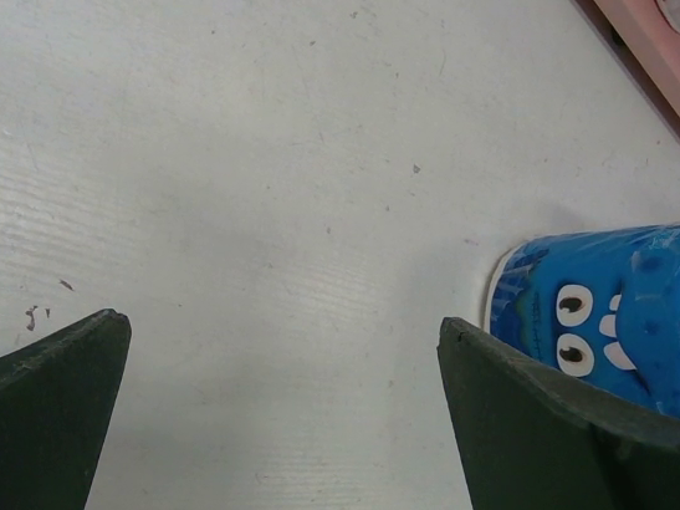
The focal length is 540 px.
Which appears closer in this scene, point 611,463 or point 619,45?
point 611,463

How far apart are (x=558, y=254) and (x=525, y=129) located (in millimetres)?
100

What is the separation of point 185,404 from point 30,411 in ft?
0.396

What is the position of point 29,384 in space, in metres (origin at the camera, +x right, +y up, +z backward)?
(-0.056, -0.023, -0.092)

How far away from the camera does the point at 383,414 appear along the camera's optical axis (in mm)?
268

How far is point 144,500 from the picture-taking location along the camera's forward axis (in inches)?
7.72

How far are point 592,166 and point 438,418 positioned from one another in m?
0.227

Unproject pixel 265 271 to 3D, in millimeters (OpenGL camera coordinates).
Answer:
(-33, -7, -236)

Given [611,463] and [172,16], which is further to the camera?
[172,16]

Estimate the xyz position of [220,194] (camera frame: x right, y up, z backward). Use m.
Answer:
(-0.051, 0.026, -0.227)

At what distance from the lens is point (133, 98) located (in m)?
0.208

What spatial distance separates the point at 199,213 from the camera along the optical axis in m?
0.220

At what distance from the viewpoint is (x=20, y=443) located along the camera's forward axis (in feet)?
0.293

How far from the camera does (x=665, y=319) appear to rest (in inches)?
9.53

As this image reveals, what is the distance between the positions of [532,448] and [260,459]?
0.160 meters

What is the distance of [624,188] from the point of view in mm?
424

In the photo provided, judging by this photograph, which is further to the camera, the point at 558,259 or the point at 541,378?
the point at 558,259

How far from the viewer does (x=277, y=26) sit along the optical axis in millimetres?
251

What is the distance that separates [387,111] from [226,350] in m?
0.151

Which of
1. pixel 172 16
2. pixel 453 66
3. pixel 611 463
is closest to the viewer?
pixel 611 463

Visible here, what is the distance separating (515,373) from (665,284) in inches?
7.12

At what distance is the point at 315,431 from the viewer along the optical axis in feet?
0.799

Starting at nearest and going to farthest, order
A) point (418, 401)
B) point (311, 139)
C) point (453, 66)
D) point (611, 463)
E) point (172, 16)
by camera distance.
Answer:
point (611, 463), point (172, 16), point (311, 139), point (418, 401), point (453, 66)
